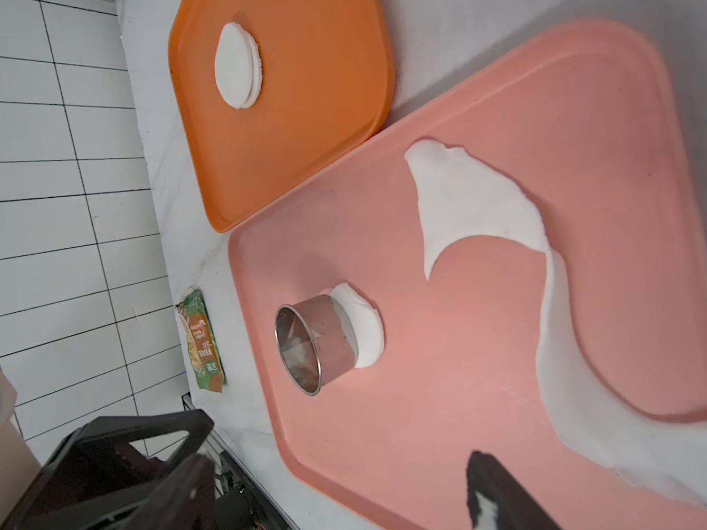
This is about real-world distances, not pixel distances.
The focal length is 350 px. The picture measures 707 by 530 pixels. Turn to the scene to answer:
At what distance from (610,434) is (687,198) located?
9.9 centimetres

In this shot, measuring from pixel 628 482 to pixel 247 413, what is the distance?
0.448 m

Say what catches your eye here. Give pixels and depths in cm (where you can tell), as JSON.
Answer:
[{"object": "dough strip", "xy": [556, 331], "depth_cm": 17.2}, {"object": "orange tray", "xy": [313, 120], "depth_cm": 27.4}, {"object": "cut wrapper", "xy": [369, 331], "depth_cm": 26.7}, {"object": "steel ring", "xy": [330, 338]}]

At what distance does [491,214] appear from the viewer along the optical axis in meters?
0.185

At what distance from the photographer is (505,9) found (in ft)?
0.542

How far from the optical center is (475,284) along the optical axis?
201 mm

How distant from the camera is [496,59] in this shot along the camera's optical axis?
0.562 ft

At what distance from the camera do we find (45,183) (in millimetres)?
563

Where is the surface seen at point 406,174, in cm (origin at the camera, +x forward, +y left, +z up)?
(22.1, -3.2, 5.2)

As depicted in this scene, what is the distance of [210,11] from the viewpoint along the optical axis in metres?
0.358

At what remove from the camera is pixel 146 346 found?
2.255 feet

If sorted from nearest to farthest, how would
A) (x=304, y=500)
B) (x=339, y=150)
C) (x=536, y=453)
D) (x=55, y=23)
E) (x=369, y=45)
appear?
(x=536, y=453) < (x=369, y=45) < (x=339, y=150) < (x=304, y=500) < (x=55, y=23)

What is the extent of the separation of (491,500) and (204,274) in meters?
0.511

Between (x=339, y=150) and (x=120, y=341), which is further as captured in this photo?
(x=120, y=341)

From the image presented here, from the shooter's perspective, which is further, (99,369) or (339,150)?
(99,369)

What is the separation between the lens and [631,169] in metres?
0.142

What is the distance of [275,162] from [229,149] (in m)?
0.091

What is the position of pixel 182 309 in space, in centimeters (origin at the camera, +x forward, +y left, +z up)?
(59.9, 29.6, -7.2)
